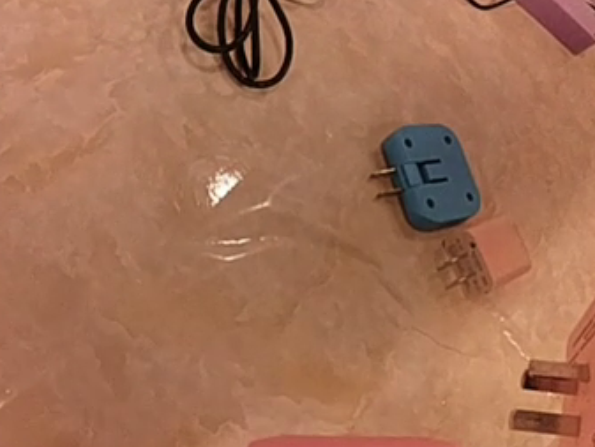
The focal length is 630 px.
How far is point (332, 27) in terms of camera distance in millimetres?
402

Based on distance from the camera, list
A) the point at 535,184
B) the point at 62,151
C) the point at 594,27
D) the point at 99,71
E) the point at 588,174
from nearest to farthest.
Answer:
the point at 62,151 → the point at 99,71 → the point at 535,184 → the point at 588,174 → the point at 594,27

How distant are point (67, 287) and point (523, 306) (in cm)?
28.8

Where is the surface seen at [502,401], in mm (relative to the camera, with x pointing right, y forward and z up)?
(125, 361, -111)

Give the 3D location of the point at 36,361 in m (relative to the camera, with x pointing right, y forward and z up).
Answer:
(-0.112, 0.247, -0.059)

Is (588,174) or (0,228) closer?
(0,228)

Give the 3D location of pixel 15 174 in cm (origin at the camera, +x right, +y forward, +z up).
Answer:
(-13.1, 26.9, 2.2)

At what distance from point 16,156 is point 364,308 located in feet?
0.64

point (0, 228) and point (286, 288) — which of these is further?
point (286, 288)

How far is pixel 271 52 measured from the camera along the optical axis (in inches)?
14.42

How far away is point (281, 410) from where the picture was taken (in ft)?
0.96

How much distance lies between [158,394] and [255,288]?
0.241 ft

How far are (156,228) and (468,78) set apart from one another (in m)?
0.28

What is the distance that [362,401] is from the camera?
1.037 ft

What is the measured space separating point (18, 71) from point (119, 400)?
6.53 inches

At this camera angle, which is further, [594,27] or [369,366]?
[594,27]

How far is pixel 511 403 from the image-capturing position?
1.195 feet

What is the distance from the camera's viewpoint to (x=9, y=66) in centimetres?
28.4

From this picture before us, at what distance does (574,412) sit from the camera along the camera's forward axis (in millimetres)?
152

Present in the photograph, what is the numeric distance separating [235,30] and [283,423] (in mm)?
219

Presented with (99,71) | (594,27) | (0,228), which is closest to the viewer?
(0,228)

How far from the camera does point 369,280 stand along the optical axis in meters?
0.35

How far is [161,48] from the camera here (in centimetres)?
33.1
